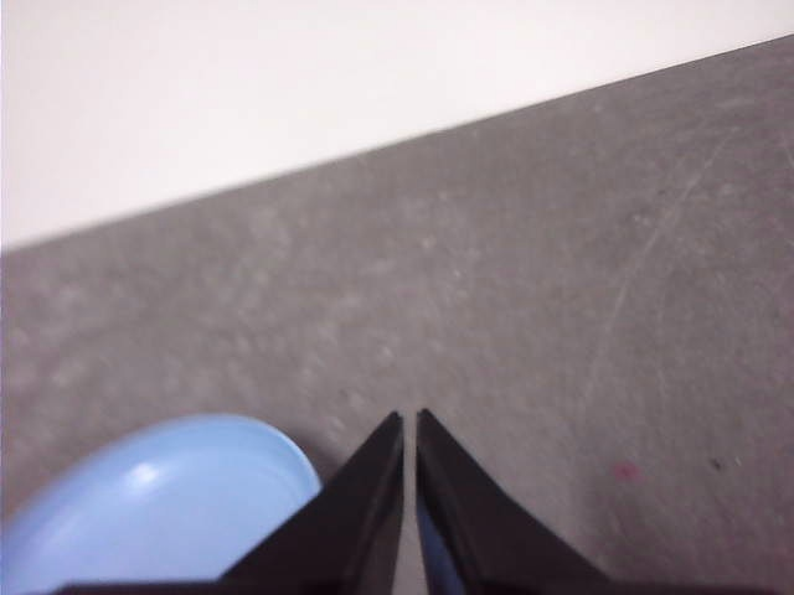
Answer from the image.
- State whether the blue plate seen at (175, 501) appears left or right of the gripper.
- left
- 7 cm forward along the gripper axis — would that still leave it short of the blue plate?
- yes
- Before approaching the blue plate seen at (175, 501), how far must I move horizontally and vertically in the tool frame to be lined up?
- left by 13.0 cm, down by 14.9 cm
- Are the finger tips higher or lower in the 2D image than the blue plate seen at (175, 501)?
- higher
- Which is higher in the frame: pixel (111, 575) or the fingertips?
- the fingertips
